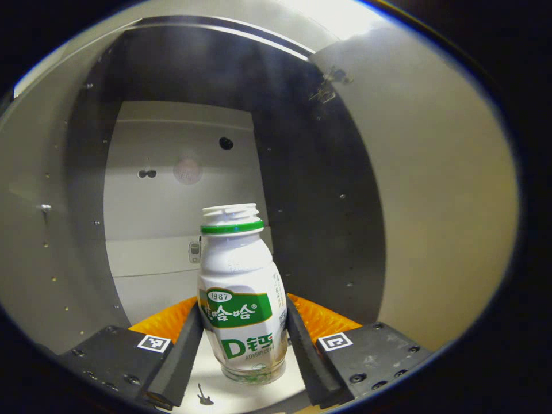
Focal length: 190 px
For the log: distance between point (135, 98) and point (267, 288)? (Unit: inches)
19.3 in

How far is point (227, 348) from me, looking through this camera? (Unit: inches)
3.2 in

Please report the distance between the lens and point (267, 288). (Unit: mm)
93 mm

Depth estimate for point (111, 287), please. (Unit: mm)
175 mm

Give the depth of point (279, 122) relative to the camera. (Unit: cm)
36.3 cm

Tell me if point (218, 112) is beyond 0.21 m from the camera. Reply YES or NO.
YES

